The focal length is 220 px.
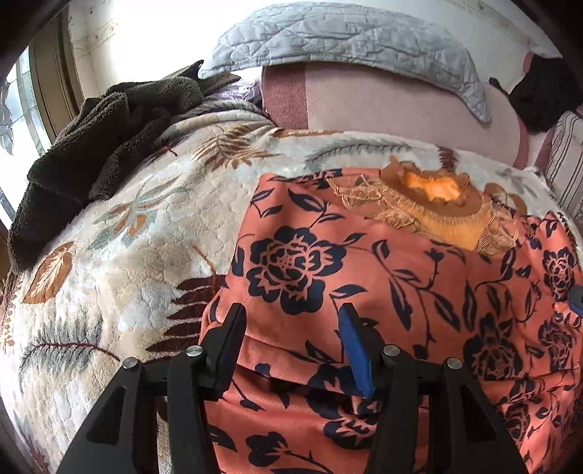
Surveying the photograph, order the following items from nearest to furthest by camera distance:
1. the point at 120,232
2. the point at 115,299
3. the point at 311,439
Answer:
the point at 311,439 → the point at 115,299 → the point at 120,232

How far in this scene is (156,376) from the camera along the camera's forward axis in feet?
0.210

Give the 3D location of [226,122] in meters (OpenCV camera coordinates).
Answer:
(-0.129, -0.260, 0.385)

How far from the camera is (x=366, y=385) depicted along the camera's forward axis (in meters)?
0.067

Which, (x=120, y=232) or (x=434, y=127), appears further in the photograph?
(x=434, y=127)

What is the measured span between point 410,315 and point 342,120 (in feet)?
1.390

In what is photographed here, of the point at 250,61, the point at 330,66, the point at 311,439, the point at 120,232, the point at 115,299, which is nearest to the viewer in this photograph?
the point at 311,439

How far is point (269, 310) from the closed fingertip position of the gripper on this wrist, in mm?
17

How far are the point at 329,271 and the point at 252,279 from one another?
54 millimetres

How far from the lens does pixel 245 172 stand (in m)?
0.288

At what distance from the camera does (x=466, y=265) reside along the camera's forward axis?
148mm

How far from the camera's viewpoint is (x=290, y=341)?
0.421 feet

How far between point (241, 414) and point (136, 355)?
0.307 ft

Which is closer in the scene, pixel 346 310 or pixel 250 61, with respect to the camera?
pixel 346 310

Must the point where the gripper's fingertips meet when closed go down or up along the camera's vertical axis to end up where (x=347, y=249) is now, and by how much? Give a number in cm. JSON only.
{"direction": "up", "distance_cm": 3.6}

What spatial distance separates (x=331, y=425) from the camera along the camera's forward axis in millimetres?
101

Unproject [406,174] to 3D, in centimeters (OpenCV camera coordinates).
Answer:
(15.0, -9.9, 24.9)

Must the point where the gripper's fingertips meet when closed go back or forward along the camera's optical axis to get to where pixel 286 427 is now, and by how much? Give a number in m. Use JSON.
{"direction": "back", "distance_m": 0.031}

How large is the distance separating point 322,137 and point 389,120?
172 mm

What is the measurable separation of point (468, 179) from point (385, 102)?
24.7 centimetres

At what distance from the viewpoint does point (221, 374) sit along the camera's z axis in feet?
0.227

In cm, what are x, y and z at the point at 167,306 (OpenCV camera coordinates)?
(-9.9, 4.4, 15.7)

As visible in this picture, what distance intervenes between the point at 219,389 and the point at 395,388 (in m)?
0.059

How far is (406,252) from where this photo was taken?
16.4 cm

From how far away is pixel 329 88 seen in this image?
36.3cm

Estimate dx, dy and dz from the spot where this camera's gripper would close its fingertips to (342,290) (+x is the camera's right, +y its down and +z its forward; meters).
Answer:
(0.035, -0.008, 0.016)
